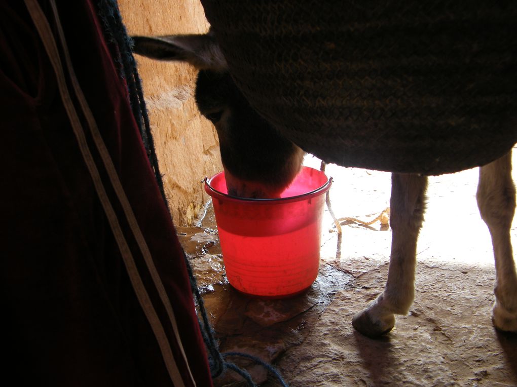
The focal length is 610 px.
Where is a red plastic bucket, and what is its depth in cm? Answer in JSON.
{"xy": [272, 235], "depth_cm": 136.4}
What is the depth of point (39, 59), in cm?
73.8
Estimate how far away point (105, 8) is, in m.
0.795
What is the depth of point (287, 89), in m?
0.729
